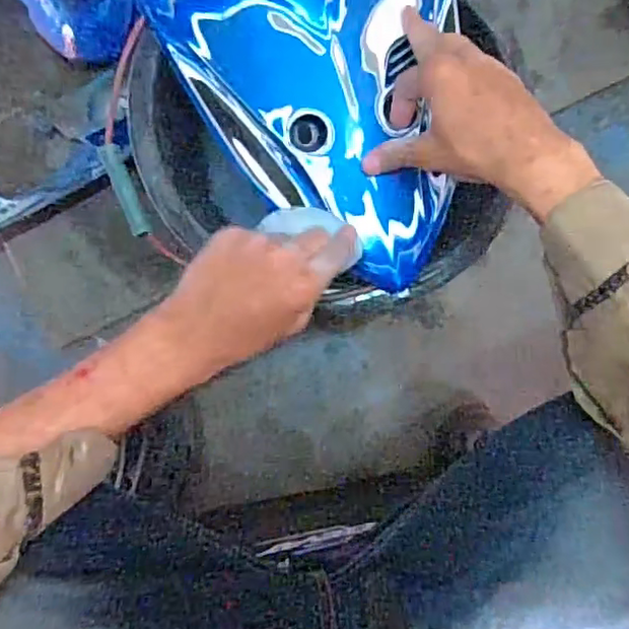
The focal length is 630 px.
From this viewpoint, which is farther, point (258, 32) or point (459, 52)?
point (258, 32)

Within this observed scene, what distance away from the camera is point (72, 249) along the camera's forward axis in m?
0.749

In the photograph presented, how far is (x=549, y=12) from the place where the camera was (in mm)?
761

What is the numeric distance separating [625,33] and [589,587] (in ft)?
2.249

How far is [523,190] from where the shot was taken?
356 millimetres

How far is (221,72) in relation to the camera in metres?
0.479

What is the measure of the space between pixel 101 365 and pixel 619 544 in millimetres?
338

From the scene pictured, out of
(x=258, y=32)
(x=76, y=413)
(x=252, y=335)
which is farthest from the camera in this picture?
(x=258, y=32)

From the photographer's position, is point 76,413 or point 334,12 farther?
point 334,12

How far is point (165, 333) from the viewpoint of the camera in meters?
0.407

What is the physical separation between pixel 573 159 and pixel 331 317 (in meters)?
0.438

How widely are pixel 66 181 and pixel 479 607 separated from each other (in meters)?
0.561

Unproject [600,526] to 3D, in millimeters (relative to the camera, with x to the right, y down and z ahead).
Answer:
(188, 137, 407)

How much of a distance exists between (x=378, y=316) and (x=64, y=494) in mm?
462

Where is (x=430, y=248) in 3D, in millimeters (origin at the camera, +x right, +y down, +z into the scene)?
(94, -55, 490)

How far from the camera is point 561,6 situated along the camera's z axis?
2.488 feet

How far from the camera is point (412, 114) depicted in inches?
18.26

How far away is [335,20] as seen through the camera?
456 mm

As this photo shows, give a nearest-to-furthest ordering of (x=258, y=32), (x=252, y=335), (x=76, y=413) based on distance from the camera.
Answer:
(x=76, y=413) < (x=252, y=335) < (x=258, y=32)

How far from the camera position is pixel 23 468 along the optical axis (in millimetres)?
345

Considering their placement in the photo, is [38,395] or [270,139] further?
[270,139]

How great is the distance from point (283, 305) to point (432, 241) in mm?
146

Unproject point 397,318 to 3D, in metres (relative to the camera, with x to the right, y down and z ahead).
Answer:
(0.105, 0.001, 0.767)
